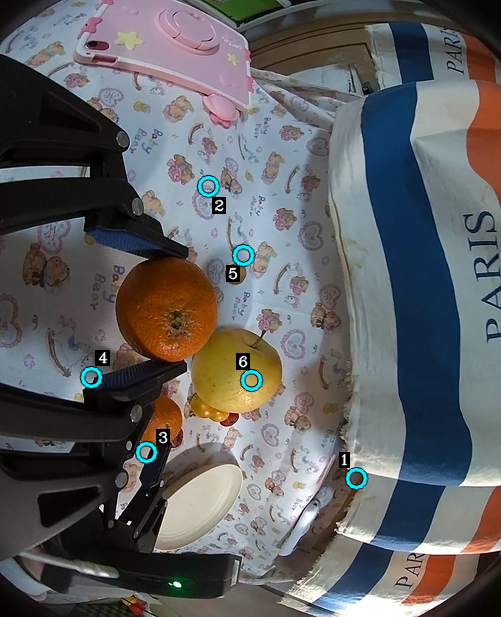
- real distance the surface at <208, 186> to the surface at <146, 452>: 0.29 m
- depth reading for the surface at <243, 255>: 0.28 m
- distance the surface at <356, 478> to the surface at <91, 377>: 0.46 m
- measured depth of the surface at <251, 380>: 0.20 m
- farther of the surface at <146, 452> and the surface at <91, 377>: the surface at <146, 452>
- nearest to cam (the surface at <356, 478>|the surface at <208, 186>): the surface at <208, 186>
